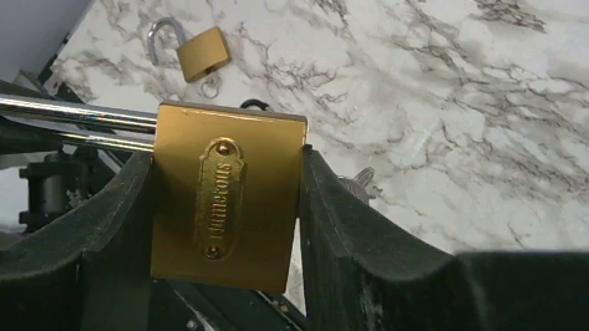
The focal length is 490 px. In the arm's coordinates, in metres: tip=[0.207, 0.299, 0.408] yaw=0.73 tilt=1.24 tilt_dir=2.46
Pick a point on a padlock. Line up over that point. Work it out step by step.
Padlock: pixel (227, 197)
Going straight down, the gripper lands at: (232, 161)
Offset right in the image ≈ -0.002 m
Offset up in the image ≈ -0.011 m
Image right, in the arm's axes = (cos(yaw), sin(yaw)) = (cos(0.73), sin(0.73)) = (0.745, 0.667)
Image up, in the arm's axes = (-sin(yaw), cos(yaw)) = (-0.667, 0.745)
Move = offset right × image right + offset up × image up = -0.002 × (0.745, 0.667) + (-0.011) × (-0.667, 0.745) = (0.006, -0.010) m
Goal = tip + move = (0.207, 0.299) + (0.006, -0.010) = (0.213, 0.289) m
Distance to move = √(0.006² + (-0.010)²) = 0.012 m
Already lined up (within 0.02 m)? 0.012 < 0.02, so yes
